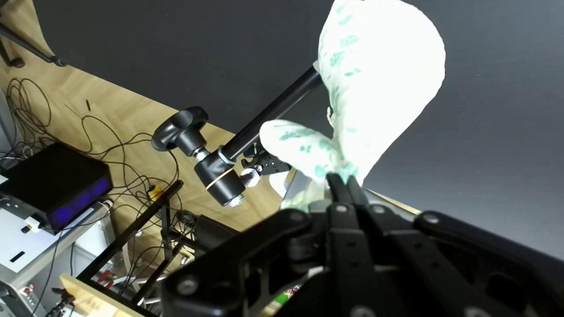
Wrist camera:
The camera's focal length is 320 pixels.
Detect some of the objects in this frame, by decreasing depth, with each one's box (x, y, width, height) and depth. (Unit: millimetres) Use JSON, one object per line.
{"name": "black metal stand", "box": [77, 180, 132, 136], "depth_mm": 2294}
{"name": "black cable", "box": [176, 210, 20, 17], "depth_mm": 2205}
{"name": "black metal stand", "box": [0, 23, 66, 45], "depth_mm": 2055}
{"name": "black metal clamp arm", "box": [241, 141, 50, 34], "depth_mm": 607}
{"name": "black metal stand", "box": [152, 66, 170, 140], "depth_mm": 369}

